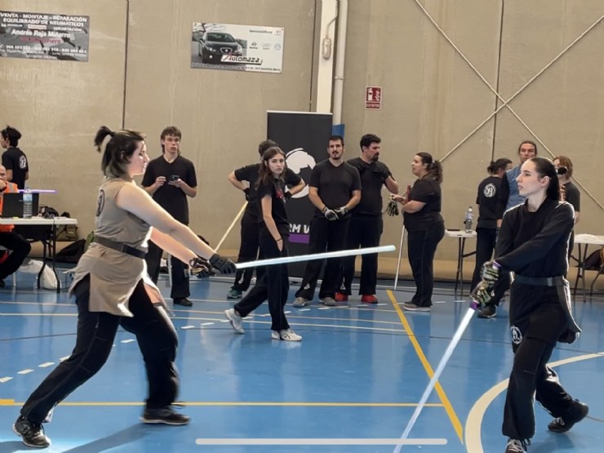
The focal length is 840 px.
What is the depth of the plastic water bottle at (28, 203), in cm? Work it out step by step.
Endpoints: (27, 188), (27, 218)
Physical span ≈ 36.0 cm
Apparent span = 218 − 188 = 30 px
Depth = focal length × physical span / apparent span = 840 × 36.0 / 30 = 1008.0 cm
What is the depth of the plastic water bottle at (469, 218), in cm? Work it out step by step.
Endpoints: (469, 206), (468, 232)
Physical span ≈ 37.9 cm
Apparent span = √((469 − 468)² + (232 − 206)²) = 26 px
Depth = focal length × physical span / apparent span = 840 × 37.9 / 26 = 1224.5 cm
